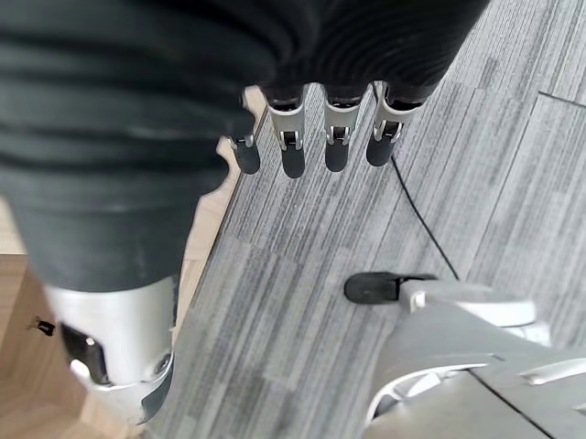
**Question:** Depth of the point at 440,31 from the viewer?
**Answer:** The point at 440,31 sits about 7.1cm away.

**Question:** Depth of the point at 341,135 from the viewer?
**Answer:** The point at 341,135 sits about 16.8cm away.

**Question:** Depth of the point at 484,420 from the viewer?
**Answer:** The point at 484,420 sits about 11.9cm away.

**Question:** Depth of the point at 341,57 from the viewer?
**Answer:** The point at 341,57 sits about 7.8cm away.

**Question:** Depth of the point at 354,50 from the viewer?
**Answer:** The point at 354,50 sits about 7.5cm away.

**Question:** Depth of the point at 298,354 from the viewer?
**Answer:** The point at 298,354 sits about 61.7cm away.

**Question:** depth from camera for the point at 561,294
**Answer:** The depth is 54.5cm.

